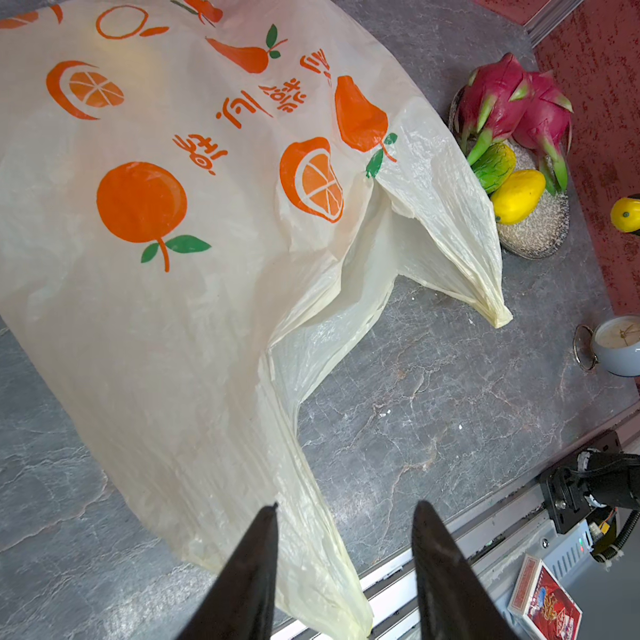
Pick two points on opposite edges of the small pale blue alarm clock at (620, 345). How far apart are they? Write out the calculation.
Real span ~ 8.5 cm
Opposite edges: (620, 316), (620, 375)
Span in pixels = 375 - 316 = 59 px
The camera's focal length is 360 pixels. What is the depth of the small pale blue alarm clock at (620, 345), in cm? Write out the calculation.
Distance = focal length * real span / span in pixels = 360 * 8.5 / 59 = 51.9 cm
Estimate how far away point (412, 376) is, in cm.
39.2
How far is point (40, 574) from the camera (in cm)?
21.7
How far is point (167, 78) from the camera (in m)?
0.206
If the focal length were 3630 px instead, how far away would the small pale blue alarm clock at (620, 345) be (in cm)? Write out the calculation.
Distance = focal length * real span / span in pixels = 3630 * 8.5 / 59 = 523.0 cm
